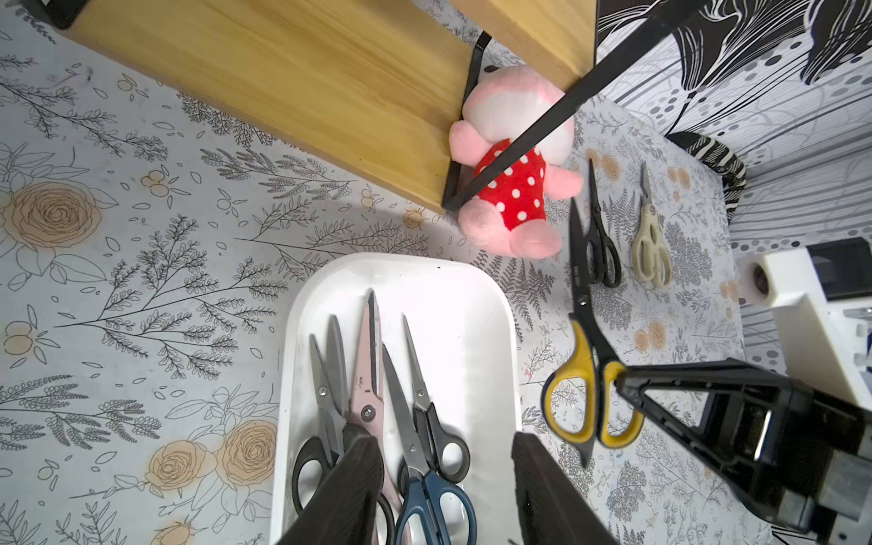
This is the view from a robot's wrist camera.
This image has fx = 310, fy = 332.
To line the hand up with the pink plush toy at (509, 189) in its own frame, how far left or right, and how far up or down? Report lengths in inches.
2.4 in to the right, then 1.1 in up
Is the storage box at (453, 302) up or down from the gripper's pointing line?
down
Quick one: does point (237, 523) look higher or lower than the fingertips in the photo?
lower
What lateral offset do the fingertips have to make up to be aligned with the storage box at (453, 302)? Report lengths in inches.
0.4 in to the right
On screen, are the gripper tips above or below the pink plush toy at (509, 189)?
below
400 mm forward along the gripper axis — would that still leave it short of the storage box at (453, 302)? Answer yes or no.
no
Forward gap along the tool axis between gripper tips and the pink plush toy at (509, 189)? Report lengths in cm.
roughly 21.6 cm
